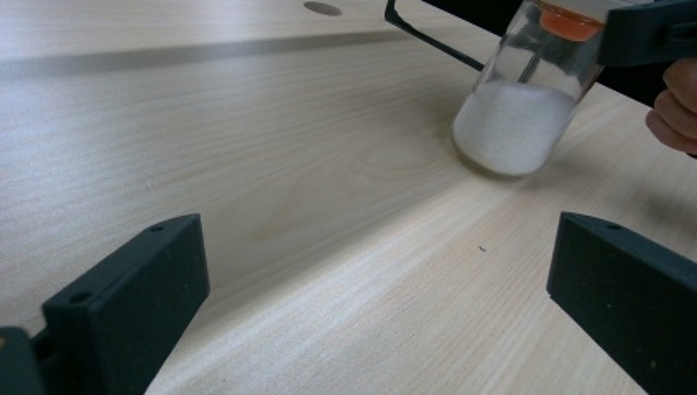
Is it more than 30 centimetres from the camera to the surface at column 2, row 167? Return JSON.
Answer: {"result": false}
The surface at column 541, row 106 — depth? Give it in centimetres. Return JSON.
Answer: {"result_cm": 18.2}
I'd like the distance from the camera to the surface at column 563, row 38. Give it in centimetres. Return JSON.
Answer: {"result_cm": 16.7}
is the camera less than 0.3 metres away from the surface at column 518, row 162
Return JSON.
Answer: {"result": true}
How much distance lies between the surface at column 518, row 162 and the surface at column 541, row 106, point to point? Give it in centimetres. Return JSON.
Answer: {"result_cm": 3.3}
